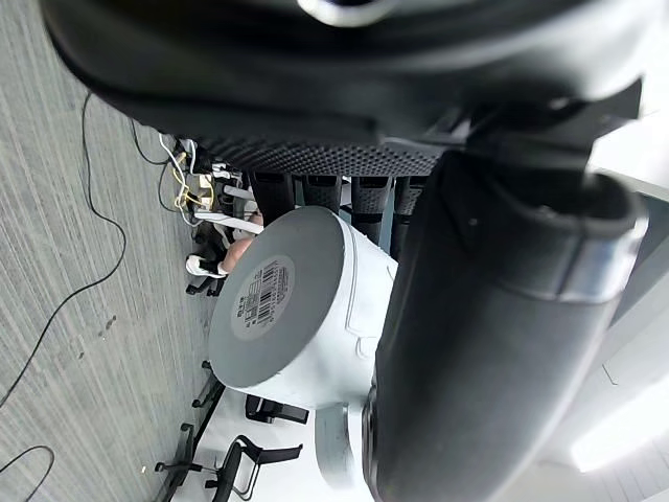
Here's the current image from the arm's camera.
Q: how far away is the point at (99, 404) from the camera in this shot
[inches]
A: The photo places the point at (99, 404) at a depth of 51.9 inches.
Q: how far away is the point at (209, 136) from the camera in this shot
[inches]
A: The photo places the point at (209, 136) at a depth of 2.4 inches.
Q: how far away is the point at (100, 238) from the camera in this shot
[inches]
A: The photo places the point at (100, 238) at a depth of 43.9 inches.
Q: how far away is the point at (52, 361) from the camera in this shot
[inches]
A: The photo places the point at (52, 361) at a depth of 40.5 inches.
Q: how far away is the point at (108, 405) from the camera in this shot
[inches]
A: The photo places the point at (108, 405) at a depth of 54.2 inches.
